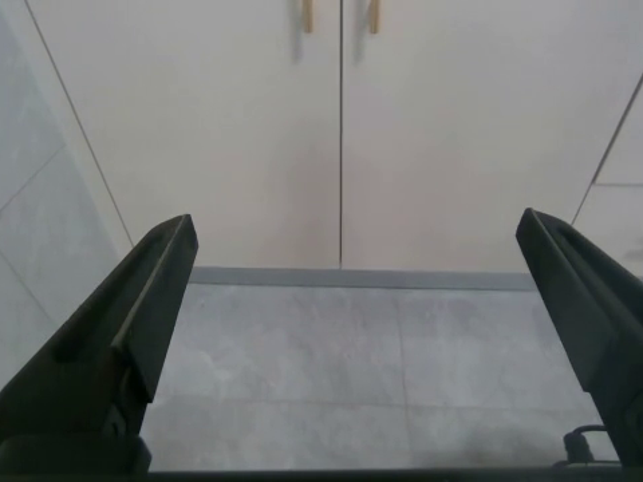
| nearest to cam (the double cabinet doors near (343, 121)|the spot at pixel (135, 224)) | double cabinet doors near (343, 121) |
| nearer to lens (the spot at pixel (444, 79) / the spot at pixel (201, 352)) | spot at pixel (444, 79) |
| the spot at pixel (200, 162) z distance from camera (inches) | 29 |
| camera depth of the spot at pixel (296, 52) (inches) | 24 |
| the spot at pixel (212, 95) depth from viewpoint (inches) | 26 |
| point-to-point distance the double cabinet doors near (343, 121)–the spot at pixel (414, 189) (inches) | 7 |
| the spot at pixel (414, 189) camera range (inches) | 30 |
